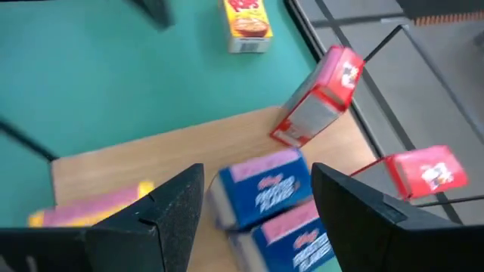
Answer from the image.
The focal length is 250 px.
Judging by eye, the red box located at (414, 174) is 0.213 m from the camera.
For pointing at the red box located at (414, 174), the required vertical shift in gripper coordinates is down.
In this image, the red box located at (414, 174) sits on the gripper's right.
